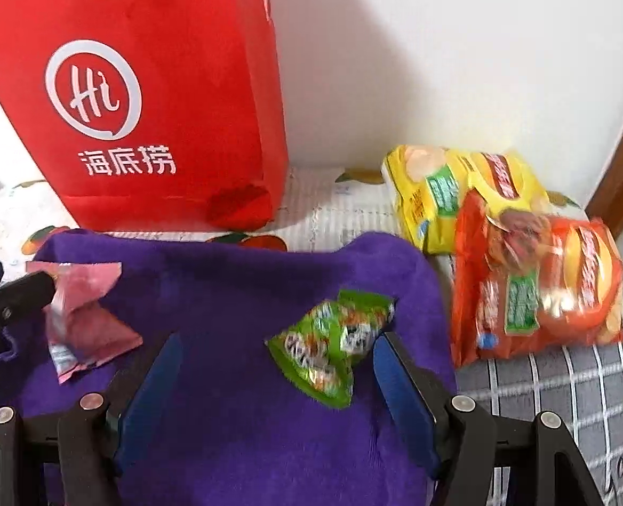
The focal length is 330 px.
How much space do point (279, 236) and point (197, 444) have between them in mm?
186

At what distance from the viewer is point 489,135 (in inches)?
12.51

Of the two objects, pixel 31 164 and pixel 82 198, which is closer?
pixel 82 198

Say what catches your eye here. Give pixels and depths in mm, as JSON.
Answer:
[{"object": "orange chip bag", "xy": [537, 288], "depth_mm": 191}, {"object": "towel", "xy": [244, 448], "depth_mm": 176}, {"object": "green snack packet", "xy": [332, 347], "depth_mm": 176}, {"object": "yellow chip bag", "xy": [457, 192], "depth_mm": 245}]

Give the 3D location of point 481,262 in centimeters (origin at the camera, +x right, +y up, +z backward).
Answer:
(11.7, -0.6, -20.3)

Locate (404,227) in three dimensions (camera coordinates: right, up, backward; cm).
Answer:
(7.9, 2.1, -27.1)

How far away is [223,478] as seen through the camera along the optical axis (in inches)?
6.40

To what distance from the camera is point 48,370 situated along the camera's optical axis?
0.638 ft

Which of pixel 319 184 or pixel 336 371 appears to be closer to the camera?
pixel 336 371

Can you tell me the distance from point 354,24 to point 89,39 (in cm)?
21.6

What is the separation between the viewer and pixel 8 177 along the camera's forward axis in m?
0.359

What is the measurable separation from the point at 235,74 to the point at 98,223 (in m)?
0.220

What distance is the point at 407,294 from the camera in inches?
8.26

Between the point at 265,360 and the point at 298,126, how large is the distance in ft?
0.767

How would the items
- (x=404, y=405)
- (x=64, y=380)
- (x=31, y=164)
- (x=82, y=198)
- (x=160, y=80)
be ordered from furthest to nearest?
(x=31, y=164)
(x=82, y=198)
(x=64, y=380)
(x=160, y=80)
(x=404, y=405)

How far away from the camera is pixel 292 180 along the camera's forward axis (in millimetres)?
336

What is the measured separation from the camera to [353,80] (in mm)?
285

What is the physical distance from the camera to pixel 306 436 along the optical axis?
18.2 centimetres
